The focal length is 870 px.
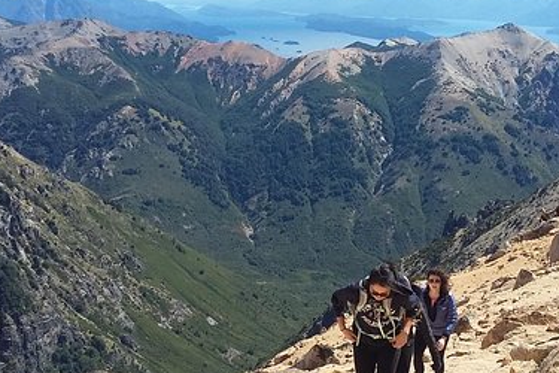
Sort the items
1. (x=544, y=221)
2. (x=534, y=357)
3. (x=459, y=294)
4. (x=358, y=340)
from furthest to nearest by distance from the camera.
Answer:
(x=544, y=221) → (x=459, y=294) → (x=534, y=357) → (x=358, y=340)

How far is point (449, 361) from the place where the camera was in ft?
76.2

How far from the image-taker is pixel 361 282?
604 inches

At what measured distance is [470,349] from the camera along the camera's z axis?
24.3 meters

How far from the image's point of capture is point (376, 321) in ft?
49.0

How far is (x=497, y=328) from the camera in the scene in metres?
24.6

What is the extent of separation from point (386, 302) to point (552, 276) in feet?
61.4

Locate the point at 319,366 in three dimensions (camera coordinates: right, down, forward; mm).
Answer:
(1248, 5570, 26931)

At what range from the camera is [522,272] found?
3310 cm

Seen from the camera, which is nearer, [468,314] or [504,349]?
[504,349]

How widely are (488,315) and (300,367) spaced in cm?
627

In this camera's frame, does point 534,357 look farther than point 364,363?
Yes

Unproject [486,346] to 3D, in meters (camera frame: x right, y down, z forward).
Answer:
(5.74, 4.44, 24.11)

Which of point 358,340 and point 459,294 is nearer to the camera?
point 358,340

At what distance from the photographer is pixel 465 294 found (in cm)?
3562

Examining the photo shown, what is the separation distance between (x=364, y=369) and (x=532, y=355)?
21.7 feet

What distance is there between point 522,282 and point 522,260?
764 cm

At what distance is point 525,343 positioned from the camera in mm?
22028

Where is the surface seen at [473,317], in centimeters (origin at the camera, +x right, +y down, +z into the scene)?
(634, 427, 2849)

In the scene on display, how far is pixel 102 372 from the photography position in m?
26.7

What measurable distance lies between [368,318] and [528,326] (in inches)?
445

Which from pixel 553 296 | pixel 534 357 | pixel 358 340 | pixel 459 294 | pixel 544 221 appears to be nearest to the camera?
pixel 358 340

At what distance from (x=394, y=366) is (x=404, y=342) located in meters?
0.55
